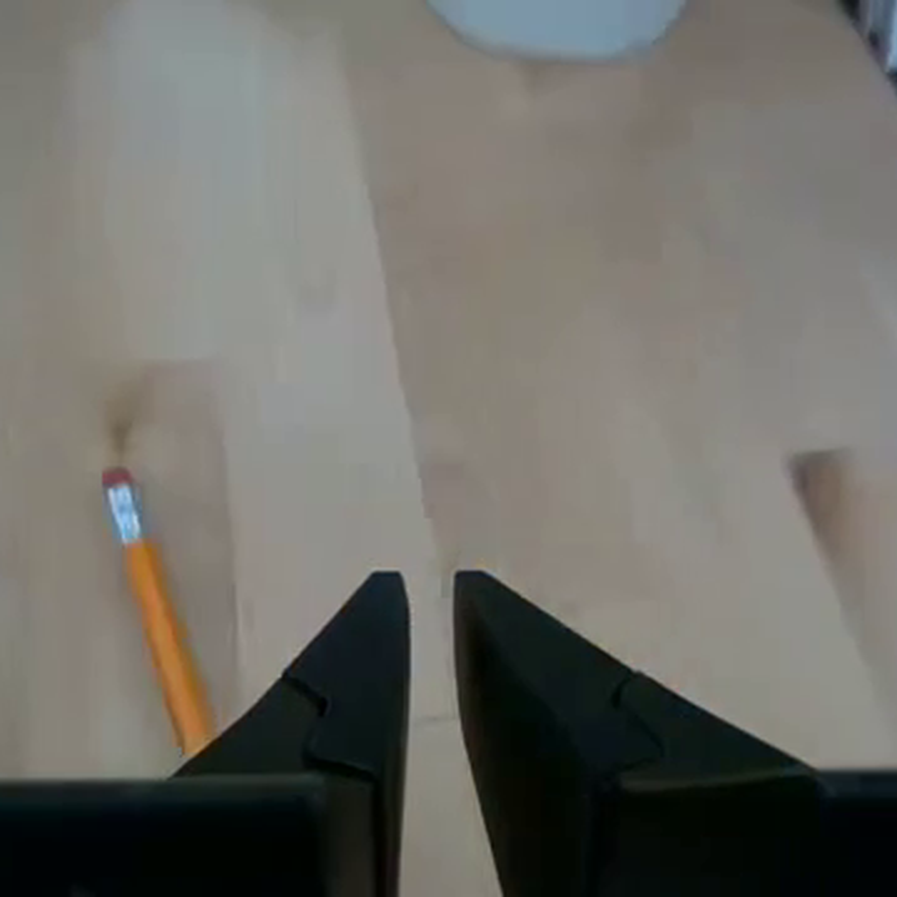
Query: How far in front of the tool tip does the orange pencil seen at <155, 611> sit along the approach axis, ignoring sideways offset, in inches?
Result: 2.3 inches.
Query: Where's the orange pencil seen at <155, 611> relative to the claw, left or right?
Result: Left.
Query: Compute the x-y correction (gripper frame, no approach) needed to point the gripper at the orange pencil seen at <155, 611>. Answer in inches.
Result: 2.1 inches left, 1.5 inches down.
